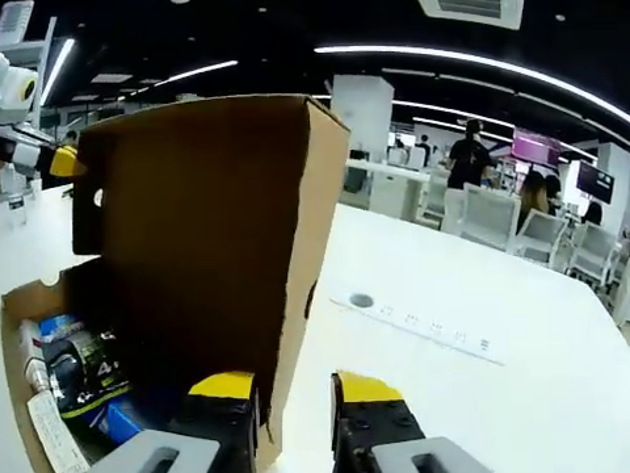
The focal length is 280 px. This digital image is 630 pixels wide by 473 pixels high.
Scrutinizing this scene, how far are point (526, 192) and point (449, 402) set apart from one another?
2297 mm

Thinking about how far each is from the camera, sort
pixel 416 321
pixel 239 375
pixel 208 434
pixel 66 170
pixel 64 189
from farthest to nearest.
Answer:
pixel 64 189 > pixel 416 321 > pixel 66 170 > pixel 239 375 > pixel 208 434

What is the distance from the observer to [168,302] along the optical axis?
7.79 inches

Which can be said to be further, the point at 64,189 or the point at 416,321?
the point at 64,189

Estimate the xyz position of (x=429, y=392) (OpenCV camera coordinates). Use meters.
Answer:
(0.133, 0.174, 0.260)

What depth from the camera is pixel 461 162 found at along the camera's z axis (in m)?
2.330

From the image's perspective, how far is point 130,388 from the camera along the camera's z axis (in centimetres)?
15.0

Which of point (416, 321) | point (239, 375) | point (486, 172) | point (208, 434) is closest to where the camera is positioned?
point (208, 434)

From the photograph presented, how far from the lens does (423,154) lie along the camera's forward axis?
5134 millimetres

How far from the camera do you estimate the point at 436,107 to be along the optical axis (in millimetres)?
5367

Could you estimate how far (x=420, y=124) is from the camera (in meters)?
5.712

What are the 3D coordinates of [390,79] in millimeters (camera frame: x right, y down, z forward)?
(1659, -3327, 5098)

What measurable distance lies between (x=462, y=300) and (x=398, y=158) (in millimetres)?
5258

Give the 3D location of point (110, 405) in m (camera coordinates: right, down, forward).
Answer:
(-0.140, 0.119, 0.128)

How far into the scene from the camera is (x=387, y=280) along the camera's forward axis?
1.681ft

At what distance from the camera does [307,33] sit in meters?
3.215

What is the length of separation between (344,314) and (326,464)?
0.772 ft

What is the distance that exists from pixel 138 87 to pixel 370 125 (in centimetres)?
530.0

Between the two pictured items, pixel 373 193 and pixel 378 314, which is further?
pixel 373 193

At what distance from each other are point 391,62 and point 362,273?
514.0 centimetres

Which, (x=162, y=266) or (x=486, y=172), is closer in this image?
(x=162, y=266)

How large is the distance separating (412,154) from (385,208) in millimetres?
2765

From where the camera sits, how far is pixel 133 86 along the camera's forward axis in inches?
183.44
